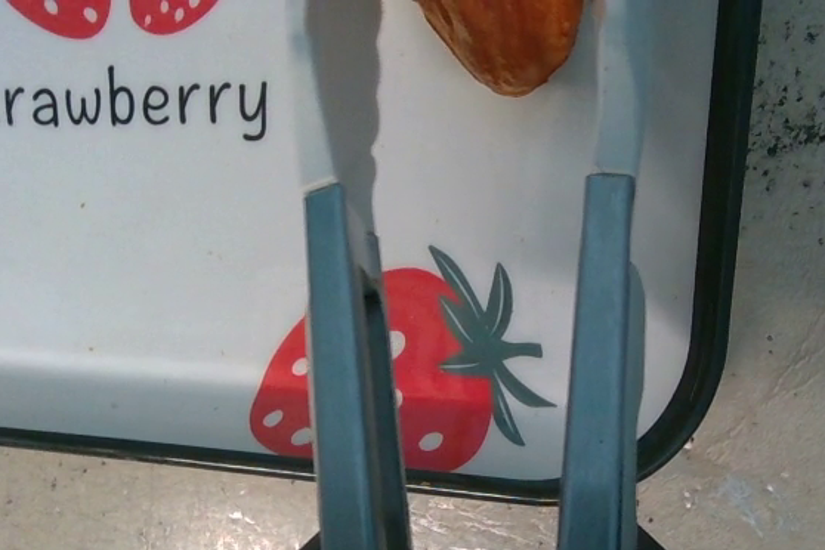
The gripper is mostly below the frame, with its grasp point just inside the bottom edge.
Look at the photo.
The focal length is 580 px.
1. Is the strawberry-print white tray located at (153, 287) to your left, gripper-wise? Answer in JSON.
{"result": true}
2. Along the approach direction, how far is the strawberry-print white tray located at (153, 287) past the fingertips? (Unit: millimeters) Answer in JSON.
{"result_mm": 95}
